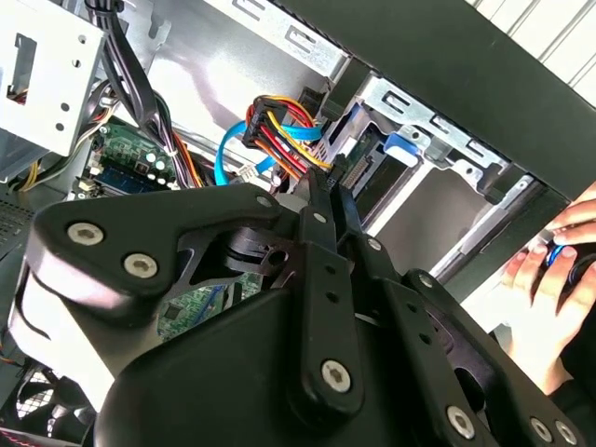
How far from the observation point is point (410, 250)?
26.6cm

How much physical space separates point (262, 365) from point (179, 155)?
0.224 metres

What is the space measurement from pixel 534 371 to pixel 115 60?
0.540 metres

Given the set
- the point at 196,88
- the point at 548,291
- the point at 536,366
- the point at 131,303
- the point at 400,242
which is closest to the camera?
the point at 131,303

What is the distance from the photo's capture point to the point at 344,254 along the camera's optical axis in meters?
0.130

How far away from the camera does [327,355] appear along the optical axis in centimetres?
6.8

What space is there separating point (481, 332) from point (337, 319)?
0.053 metres

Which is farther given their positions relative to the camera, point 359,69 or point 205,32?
point 205,32

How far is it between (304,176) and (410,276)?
0.064 meters

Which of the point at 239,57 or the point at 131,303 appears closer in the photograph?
the point at 131,303

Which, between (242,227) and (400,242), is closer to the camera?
(242,227)

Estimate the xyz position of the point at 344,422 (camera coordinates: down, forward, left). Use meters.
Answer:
(0.033, 0.061, -0.008)

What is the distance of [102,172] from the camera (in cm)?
30.9

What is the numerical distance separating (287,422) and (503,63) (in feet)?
0.495

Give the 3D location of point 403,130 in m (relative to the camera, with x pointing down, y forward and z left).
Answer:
(-0.042, 0.171, -0.050)

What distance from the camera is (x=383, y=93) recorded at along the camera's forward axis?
151mm

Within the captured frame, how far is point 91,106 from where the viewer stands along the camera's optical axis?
23.3 cm

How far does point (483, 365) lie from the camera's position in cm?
9.6

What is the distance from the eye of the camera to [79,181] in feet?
1.115

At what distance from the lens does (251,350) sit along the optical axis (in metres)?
0.070

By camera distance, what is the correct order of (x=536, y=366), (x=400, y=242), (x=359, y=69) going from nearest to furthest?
1. (x=359, y=69)
2. (x=400, y=242)
3. (x=536, y=366)

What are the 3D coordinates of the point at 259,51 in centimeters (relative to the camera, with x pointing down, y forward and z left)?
(-13.7, 29.6, 3.0)

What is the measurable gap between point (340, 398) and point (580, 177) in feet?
0.570
